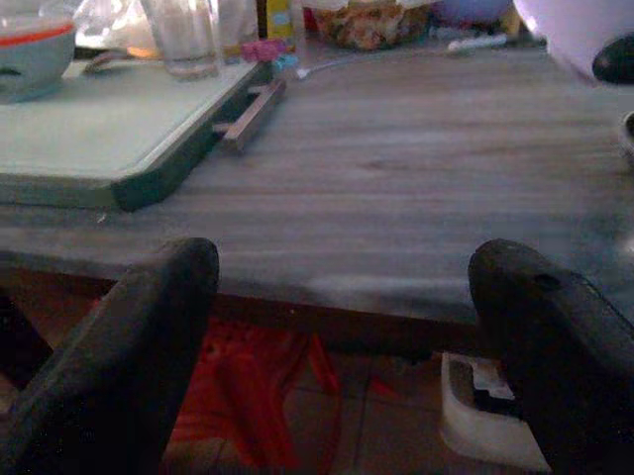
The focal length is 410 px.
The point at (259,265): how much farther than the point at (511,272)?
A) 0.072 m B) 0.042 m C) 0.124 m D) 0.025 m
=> C
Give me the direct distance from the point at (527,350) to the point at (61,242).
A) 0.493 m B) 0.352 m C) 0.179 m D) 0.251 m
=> D
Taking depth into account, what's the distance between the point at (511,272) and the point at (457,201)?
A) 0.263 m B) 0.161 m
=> B
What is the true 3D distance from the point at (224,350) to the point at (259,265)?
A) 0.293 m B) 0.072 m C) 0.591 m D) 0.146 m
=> A
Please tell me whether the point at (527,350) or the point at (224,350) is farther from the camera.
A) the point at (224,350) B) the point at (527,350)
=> A
